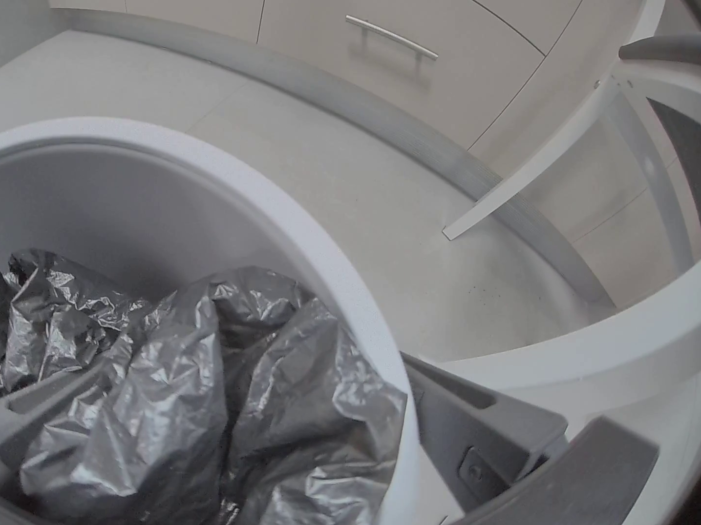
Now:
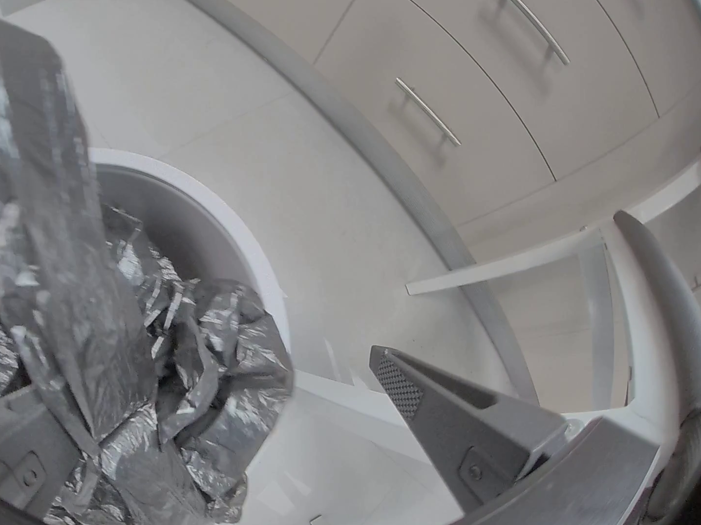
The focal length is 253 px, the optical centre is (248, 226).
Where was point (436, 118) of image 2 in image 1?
[402, 39]
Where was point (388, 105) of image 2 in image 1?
[348, 50]
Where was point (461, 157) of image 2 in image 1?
[444, 71]
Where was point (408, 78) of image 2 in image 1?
[357, 12]
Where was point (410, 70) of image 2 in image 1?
[355, 4]
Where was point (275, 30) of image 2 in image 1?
[207, 25]
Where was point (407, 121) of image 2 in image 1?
[373, 57]
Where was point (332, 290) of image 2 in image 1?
[368, 264]
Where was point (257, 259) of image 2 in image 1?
[260, 202]
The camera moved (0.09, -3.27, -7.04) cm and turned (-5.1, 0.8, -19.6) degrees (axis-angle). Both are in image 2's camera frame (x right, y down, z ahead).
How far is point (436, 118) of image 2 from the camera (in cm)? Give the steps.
Match in image 1: (402, 39)
Lens distortion: too large to triangulate
Estimated depth ≈ 34.0 cm
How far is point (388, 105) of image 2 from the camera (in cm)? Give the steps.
Match in image 1: (348, 50)
Lens distortion: too large to triangulate
Estimated depth ≈ 41.0 cm
